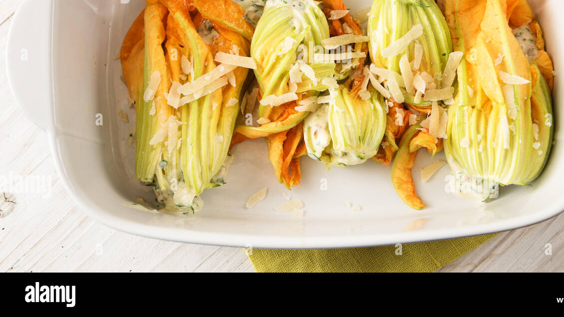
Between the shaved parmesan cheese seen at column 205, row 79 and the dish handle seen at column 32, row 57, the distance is 8 cm.
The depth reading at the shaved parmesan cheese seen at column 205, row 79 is 34 cm.
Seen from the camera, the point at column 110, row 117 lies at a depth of 36 cm.
